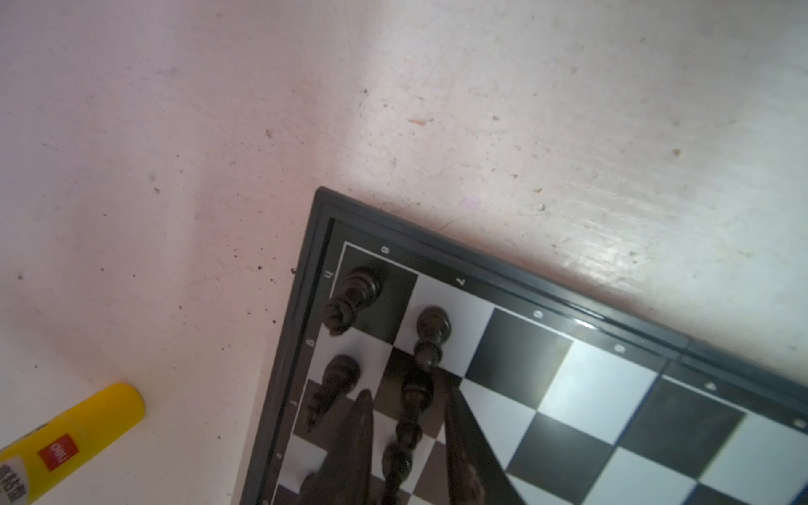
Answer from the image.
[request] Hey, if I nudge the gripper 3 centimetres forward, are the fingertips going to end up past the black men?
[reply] Yes
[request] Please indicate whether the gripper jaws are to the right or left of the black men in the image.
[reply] right
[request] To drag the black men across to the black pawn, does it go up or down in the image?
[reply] down
